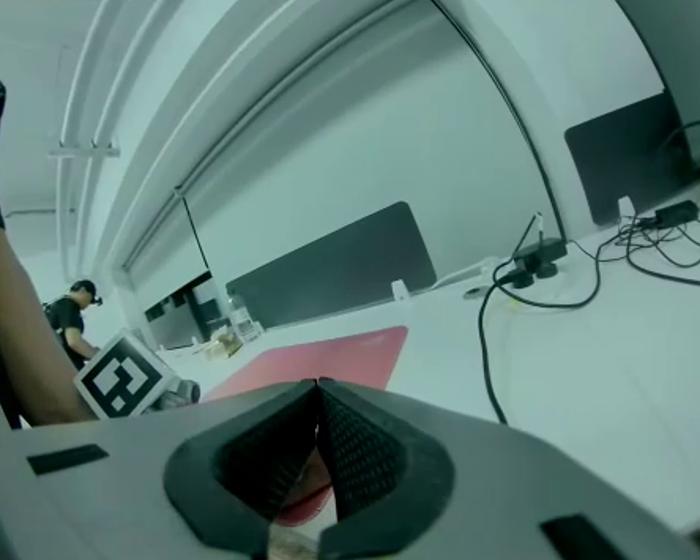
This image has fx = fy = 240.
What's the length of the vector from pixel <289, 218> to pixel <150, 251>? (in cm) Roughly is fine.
roughly 162 cm

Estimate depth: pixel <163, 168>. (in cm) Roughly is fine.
Roughly 104 cm.

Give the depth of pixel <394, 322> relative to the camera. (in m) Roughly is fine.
Roughly 0.54 m from the viewpoint.

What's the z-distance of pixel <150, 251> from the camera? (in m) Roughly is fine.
Roughly 1.69 m from the viewpoint.

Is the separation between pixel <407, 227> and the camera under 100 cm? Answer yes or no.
Yes.

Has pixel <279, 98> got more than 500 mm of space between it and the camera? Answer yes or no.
Yes.

